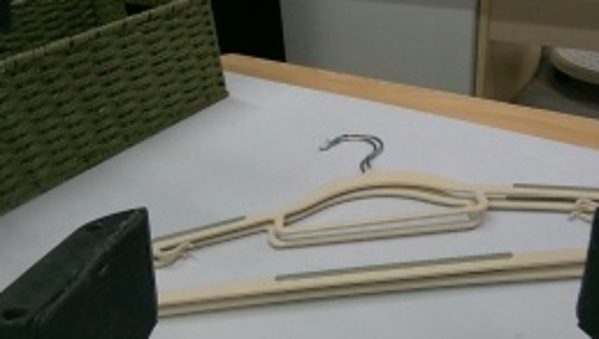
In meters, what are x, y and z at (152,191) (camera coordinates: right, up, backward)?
(-0.130, -0.020, -0.452)

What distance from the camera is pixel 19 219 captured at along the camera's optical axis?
44.1cm

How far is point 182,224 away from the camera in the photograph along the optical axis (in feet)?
1.319

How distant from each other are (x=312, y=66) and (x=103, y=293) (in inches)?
74.74

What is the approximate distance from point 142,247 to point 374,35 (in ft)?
5.598

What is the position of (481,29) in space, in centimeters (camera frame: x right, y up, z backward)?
(54.2, 41.6, -149.9)

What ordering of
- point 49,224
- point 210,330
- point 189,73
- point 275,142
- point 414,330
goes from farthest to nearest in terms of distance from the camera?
1. point 189,73
2. point 275,142
3. point 49,224
4. point 210,330
5. point 414,330

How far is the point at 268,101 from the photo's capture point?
0.589 meters

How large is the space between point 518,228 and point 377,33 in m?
1.451

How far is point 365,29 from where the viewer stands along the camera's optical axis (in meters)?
1.722

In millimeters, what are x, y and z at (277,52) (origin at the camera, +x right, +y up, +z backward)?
(-74, 402, -1772)

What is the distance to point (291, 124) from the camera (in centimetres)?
53.0

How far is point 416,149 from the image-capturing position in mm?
450

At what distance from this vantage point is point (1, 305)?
2.58 inches

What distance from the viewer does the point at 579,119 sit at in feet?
1.632

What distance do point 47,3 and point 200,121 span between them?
0.294m

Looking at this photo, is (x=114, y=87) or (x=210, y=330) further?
(x=114, y=87)

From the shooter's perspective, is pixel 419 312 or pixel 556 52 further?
pixel 556 52

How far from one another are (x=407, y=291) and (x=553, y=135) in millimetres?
267

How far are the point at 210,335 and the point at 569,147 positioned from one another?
1.079ft

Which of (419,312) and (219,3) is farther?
(219,3)

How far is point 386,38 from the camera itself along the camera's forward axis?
1689mm

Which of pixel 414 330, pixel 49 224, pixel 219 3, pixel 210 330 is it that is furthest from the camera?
pixel 219 3
